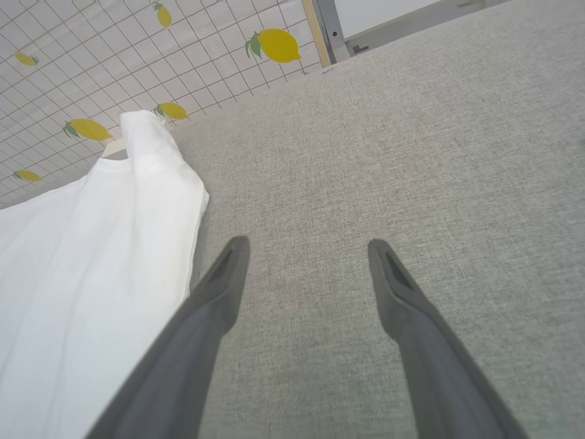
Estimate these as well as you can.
Operator: Is it the white shirt at [60, 287] or pixel [22, 266] that's farther from the camera?
A. pixel [22, 266] B. the white shirt at [60, 287]
Robot: A
Operator: Pixel [163, 258] — depth?
A. 3.9 cm B. 18.3 cm C. 8.4 cm
Robot: B
Operator: The white shirt at [60, 287] from pixel [2, 271], distance?
A. 2.6 cm B. 5.3 cm C. 1.3 cm D. 10.6 cm
Robot: D
Operator: Can you tell if pixel [294, 29] is closer to the camera than pixel [55, 420]?
A. No B. Yes
Robot: A
Operator: Which one is more in the foreground, pixel [2, 271] or pixel [257, 27]?
A. pixel [257, 27] B. pixel [2, 271]
Robot: B
Operator: quick q: pixel [117, 197] under 60 cm from the cam?
A. Yes B. No
Robot: A
